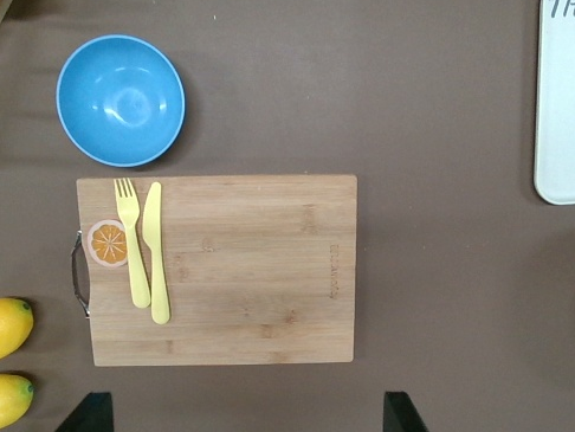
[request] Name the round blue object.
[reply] It is a bowl.
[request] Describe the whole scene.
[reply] A wooden cutting board lies on a plain brownish-grey surface, with a pale yellow fork and knife and an orange slice on its left side. A blue bowl sits above the board, two lemons are at the left edge, and part of a pale tray-like object shows at the upper right. Two dark gripper fingers poke in at the bottom edge.
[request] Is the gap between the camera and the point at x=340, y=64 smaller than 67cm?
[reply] yes
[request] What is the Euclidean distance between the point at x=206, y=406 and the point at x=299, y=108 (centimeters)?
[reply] 40.1cm
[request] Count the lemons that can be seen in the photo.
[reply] There are two lemons, both partly cut off at the left edge.
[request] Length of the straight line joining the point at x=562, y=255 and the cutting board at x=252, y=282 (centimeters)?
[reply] 39.3cm
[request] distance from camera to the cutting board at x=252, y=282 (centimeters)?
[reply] 55.8cm
